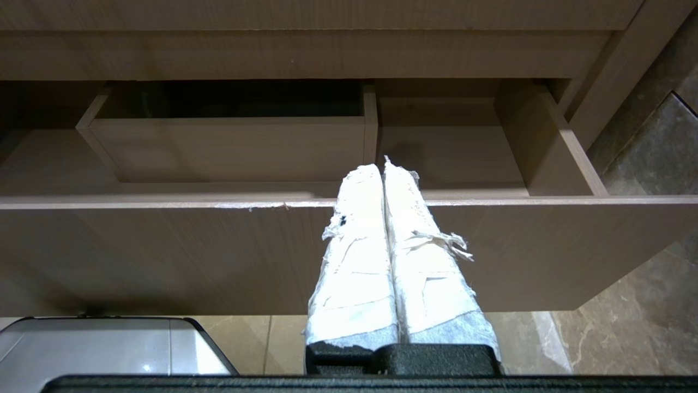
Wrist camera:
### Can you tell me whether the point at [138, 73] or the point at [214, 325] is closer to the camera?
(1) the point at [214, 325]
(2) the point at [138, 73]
2

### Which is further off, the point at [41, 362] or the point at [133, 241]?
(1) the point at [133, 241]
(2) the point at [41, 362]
2

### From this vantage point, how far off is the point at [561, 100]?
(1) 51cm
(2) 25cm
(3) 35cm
1

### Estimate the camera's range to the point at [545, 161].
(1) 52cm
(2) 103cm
1

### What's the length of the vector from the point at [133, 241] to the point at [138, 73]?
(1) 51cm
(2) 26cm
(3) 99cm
2

